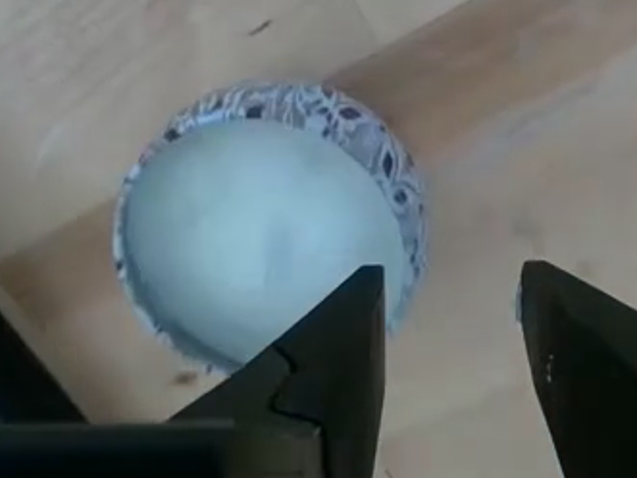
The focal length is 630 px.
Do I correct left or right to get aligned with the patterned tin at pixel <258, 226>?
Looks like left.
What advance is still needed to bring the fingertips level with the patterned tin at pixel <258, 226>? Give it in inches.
The patterned tin at pixel <258, 226> is 0.8 in ahead.
